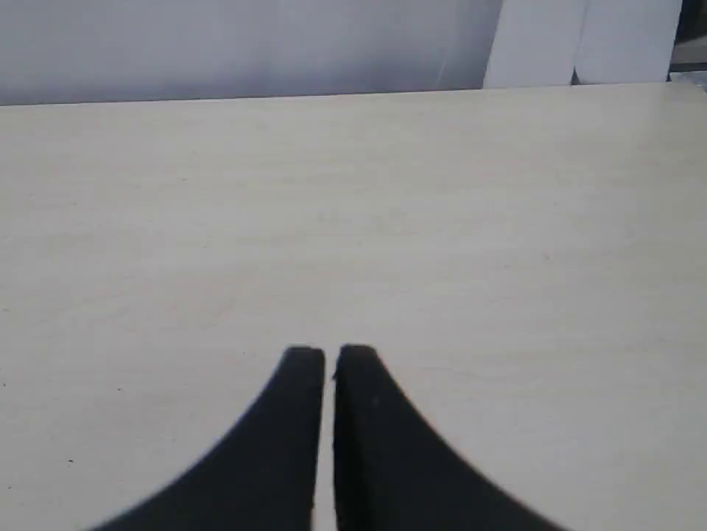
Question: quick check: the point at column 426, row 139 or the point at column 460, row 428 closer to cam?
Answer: the point at column 460, row 428

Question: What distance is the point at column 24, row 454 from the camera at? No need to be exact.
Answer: ~309 millimeters

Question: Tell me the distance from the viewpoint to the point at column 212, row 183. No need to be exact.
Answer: ~538 millimeters

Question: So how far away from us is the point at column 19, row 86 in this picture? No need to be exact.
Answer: ~665 millimeters

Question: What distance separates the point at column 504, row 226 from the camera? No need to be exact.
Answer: ~505 millimeters

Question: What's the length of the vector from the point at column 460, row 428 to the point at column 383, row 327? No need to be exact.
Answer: ~83 millimeters

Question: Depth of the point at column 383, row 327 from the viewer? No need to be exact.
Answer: ~400 millimeters

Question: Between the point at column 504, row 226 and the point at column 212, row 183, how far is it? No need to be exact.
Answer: ~236 millimeters

